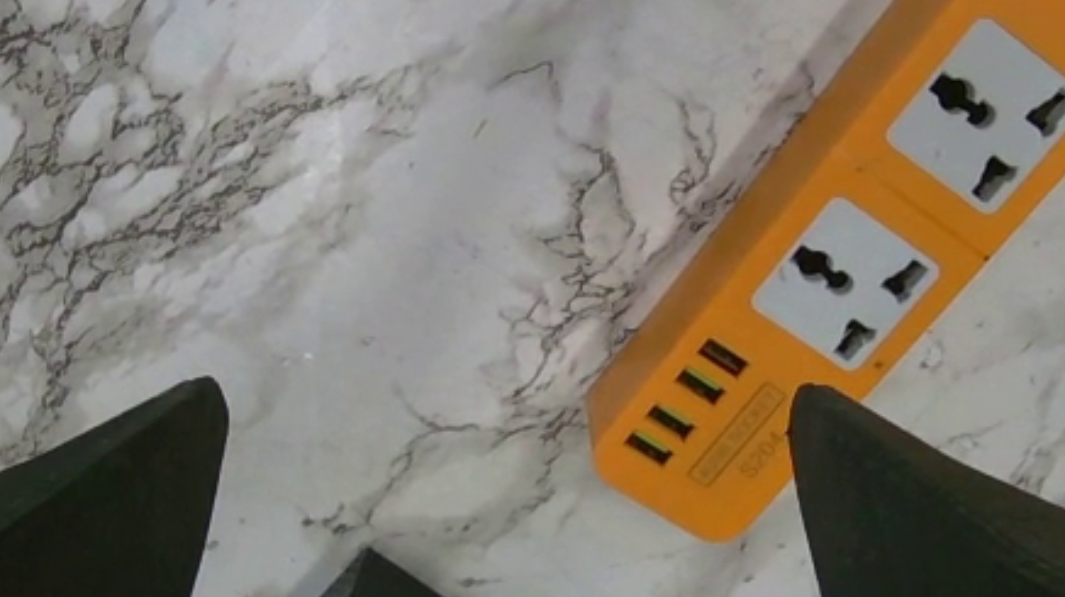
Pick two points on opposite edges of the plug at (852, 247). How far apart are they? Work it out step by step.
Actual span ~ 5.6 cm
Endpoints: (762, 171), (935, 317)
Apparent span = sqrt((935 - 762)**2 + (317 - 171)**2) = 226 px
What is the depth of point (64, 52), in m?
0.248
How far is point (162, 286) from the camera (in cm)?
27.0
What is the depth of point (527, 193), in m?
0.257
